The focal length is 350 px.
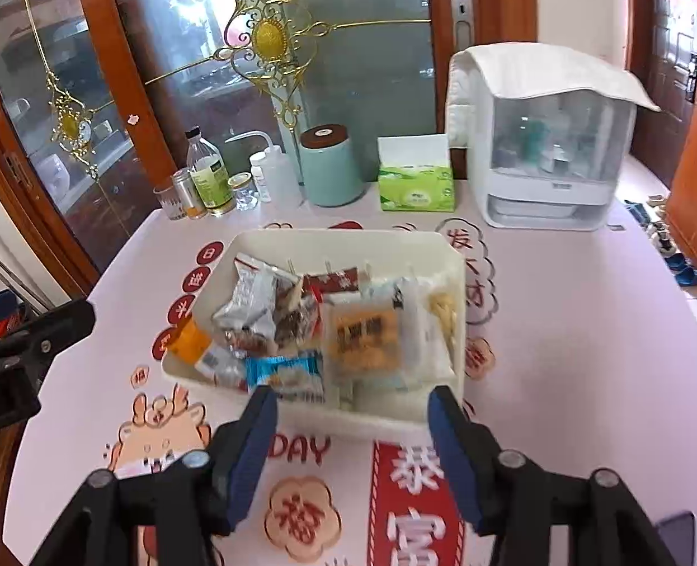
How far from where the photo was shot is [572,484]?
0.060m

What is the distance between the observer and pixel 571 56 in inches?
12.79

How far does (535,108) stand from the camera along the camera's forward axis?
383 mm

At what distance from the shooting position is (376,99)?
1.951 ft

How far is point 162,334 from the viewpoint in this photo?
48.3cm

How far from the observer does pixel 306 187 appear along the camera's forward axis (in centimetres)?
63.2

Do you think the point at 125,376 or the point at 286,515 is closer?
the point at 286,515

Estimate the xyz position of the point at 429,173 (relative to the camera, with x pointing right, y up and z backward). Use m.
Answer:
(0.138, 0.190, -0.555)

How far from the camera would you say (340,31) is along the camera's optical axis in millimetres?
496

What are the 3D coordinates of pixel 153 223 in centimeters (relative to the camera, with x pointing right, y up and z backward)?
(-48.0, 15.2, -73.9)

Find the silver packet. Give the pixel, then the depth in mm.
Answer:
(246, 306), 415 mm

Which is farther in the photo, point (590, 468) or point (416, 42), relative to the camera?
point (416, 42)

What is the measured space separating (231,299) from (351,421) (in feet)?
0.866

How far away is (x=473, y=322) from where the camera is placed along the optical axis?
1.358ft

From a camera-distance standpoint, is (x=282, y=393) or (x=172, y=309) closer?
(x=282, y=393)

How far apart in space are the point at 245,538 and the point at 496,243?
1.744 feet

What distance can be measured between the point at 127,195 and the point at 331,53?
74.0 centimetres

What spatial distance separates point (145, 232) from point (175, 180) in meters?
0.172
